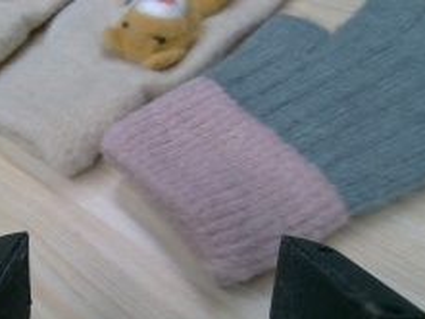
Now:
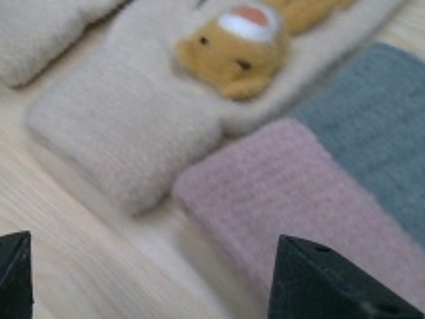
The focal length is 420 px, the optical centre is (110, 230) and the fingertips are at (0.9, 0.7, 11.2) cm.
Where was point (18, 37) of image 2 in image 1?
out of view
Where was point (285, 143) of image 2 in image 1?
[196, 95]
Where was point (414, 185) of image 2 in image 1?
[309, 119]
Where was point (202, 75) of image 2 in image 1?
[128, 55]
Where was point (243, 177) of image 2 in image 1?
[158, 126]
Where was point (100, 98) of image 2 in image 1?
[39, 82]
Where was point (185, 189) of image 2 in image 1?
[109, 141]
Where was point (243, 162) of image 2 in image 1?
[158, 114]
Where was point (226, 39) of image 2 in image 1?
[141, 18]
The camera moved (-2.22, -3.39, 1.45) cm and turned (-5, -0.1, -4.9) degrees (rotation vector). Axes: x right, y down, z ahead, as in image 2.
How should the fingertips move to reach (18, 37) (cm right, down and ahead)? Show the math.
In image 1: out of view, so can't triangulate
Estimated depth: about 19.6 cm
Right of the camera = (x - centre x) * depth / focal length = (18 - 110) * 19.6 / 420 = -4.3 cm
Down from the camera = (y - centre y) * depth / focal length = (37 - 230) * 19.6 / 420 = -9.0 cm
From the fingertips = (right, down, depth) - fingertips = (-4.3, -9.0, 19.6) - (0.9, 0.7, 11.2) = (-5.2, -9.7, 8.4) cm
Would closing now pinch that exact spot? no
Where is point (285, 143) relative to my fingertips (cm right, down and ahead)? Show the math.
In image 1: (196, 95)
Lens distortion: small
Without the rotation = (196, 95) rotated by (5, 0.1, 4.9) degrees = (213, 62)
Shift in y = 62 - 143 = -81 px
Pixels from centre = 62 - 230 = -168 px
Depth = (focal length * move down - pixels from centre * move ahead) / shift = (420 * (-3.39) - (-168) * 1.45) / (-81) = (-1423.8 - (-243.6)) / (-81) = -1180.2 / (-81) = 14.6 cm
Right of the camera = (x - centre x) * depth / focal length = (285 - 110) * 14.6 / 420 = 6.1 cm
Down from the camera = (y - centre y) * depth / focal length = (143 - 230) * 14.6 / 420 = -3.0 cm
From the fingertips = (right, down, depth) - fingertips = (6.1, -3.0, 14.6) - (0.9, 0.7, 11.2) = (5.2, -3.7, 3.4) cm
Would closing now pinch that exact spot? no
